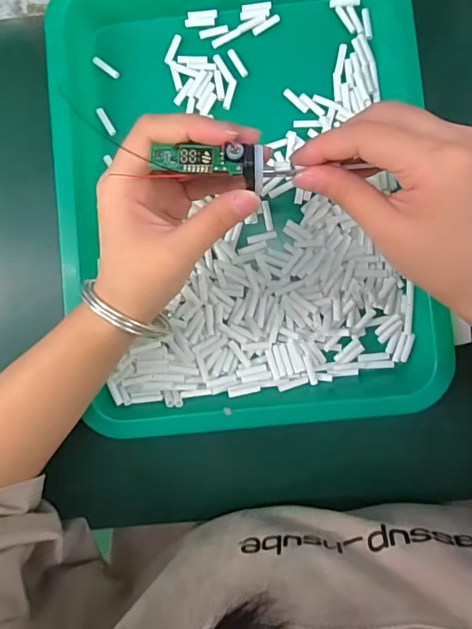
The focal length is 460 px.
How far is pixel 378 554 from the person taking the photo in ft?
0.91

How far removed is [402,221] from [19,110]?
1.020ft

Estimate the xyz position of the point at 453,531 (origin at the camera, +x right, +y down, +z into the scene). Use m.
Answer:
(0.128, 0.124, 0.284)

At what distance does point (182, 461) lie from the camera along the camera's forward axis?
355 mm

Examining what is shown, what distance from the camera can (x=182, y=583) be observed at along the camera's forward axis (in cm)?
28.5

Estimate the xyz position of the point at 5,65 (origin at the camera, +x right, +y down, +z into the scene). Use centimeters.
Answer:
(-18.2, -19.8, 34.4)

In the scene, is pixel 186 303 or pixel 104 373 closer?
pixel 104 373

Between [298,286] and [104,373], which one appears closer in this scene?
[104,373]

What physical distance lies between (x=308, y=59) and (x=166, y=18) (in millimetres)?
114

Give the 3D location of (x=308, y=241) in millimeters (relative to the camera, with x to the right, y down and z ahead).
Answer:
(53, -55, 330)

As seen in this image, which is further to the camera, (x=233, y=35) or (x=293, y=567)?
(x=233, y=35)

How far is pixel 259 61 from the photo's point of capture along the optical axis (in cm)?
32.6

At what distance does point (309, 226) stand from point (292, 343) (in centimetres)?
8.6

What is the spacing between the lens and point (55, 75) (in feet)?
1.04

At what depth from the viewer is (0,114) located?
34.9cm

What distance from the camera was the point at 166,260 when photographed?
0.730 feet

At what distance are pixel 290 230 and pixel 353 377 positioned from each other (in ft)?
0.39

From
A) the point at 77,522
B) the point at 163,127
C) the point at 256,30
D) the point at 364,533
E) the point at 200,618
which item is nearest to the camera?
the point at 163,127

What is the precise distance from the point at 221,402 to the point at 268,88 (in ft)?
0.77

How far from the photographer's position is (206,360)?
0.34 meters

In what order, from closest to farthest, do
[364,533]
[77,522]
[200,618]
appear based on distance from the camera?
[200,618] → [364,533] → [77,522]

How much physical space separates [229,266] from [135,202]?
0.412ft

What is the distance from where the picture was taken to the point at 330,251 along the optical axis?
12.73 inches
